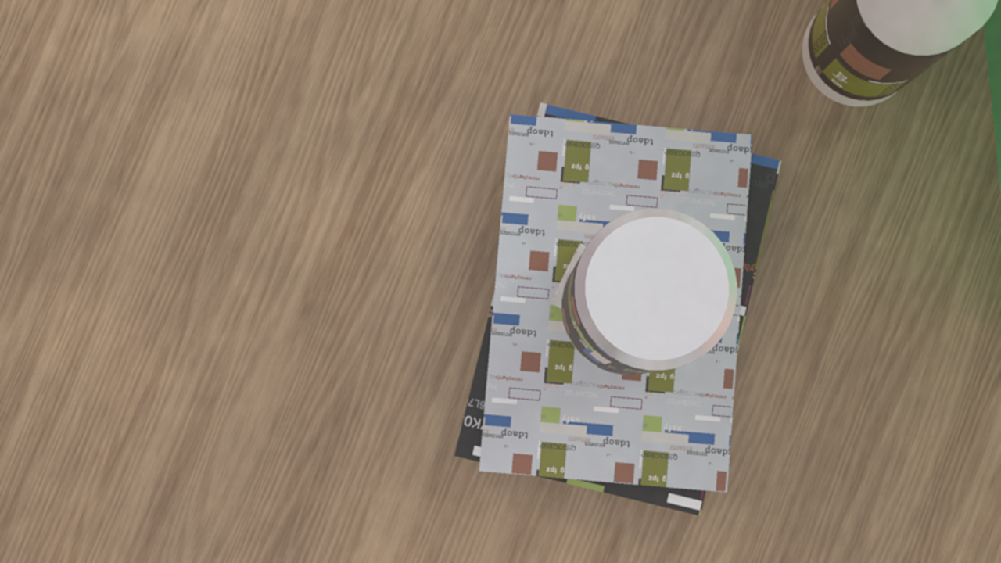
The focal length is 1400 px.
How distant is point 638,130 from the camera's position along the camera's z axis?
2.369 feet

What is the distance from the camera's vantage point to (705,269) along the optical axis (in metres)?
0.563

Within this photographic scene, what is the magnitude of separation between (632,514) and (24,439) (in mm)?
325

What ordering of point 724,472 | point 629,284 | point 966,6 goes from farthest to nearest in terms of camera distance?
point 724,472 → point 966,6 → point 629,284

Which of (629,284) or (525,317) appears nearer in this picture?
(629,284)

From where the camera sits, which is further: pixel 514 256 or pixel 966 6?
pixel 514 256

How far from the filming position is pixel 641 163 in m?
0.721

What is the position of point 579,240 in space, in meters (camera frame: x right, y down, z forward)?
(0.041, -0.021, 0.717)

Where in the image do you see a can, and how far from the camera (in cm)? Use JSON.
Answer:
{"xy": [649, 293], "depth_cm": 56.2}

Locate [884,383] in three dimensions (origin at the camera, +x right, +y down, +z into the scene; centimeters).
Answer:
(20.5, 5.4, 74.5)

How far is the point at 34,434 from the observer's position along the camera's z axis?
741 millimetres

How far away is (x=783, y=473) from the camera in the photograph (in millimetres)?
741

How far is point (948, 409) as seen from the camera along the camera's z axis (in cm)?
74.4

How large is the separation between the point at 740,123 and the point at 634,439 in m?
0.184

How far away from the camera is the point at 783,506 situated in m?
0.739

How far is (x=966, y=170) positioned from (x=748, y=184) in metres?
0.129

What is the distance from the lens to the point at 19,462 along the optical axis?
74.0cm

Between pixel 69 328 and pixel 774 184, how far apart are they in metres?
0.381
